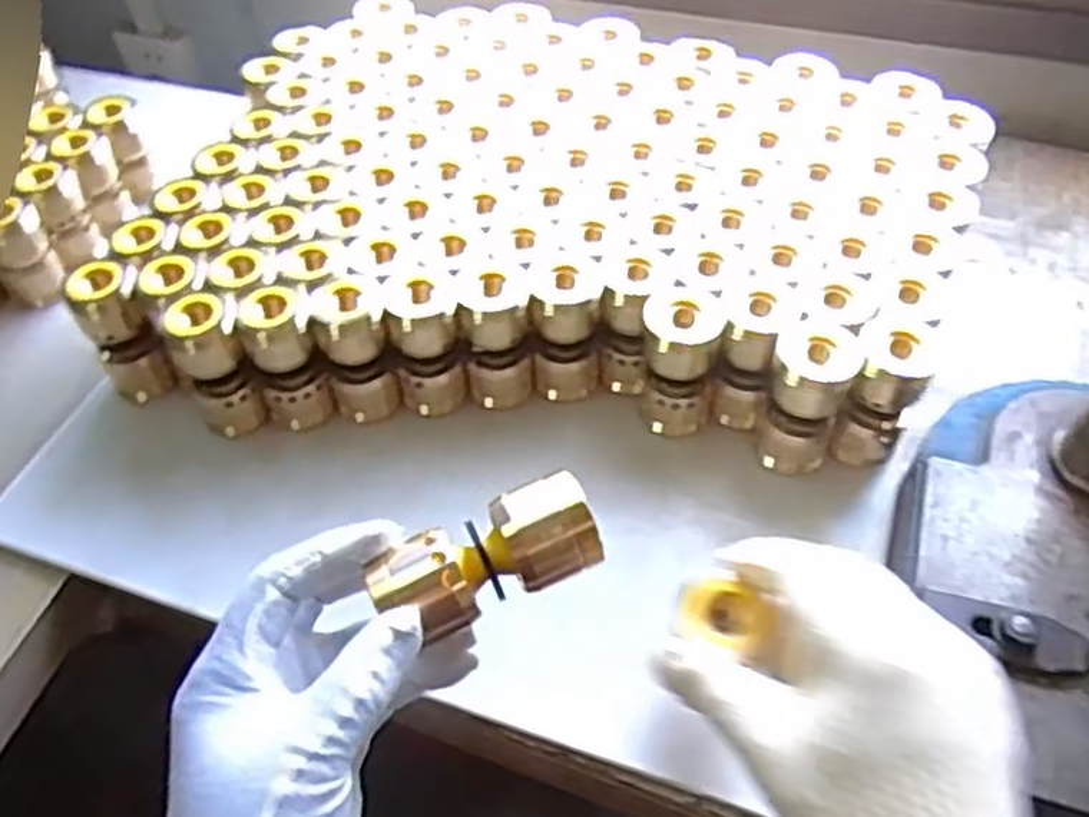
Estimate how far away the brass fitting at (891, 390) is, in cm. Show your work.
Endpoints: (909, 317), (867, 465)
Actual size ~ 8.8 cm
Size in pixels = sqrt((909 - 867)**2 + (465 - 317)**2) = 154 px
Focal length ~ 930 px
Depth = focal length * actual size / size in pixels = 930 * 8.8 / 154 = 53.1 cm
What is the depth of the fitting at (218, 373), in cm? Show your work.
Endpoints: (183, 296), (239, 437)
Actual size ~ 9.1 cm
Size in pixels = sqrt((239 - 183)**2 + (437 - 296)**2) = 152 px
Depth = focal length * actual size / size in pixels = 930 * 9.1 / 152 = 55.7 cm
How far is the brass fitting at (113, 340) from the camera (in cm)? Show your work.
Endpoints: (85, 263), (148, 401)
Actual size ~ 9.4 cm
Size in pixels = sqrt((148 - 85)**2 + (401 - 263)**2) = 152 px
Depth = focal length * actual size / size in pixels = 930 * 9.4 / 152 = 57.5 cm
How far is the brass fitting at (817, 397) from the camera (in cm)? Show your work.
Endpoints: (829, 322), (779, 473)
Actual size ~ 9.0 cm
Size in pixels = sqrt((829 - 779)**2 + (473 - 322)**2) = 159 px
Depth = focal length * actual size / size in pixels = 930 * 9.0 / 159 = 52.6 cm
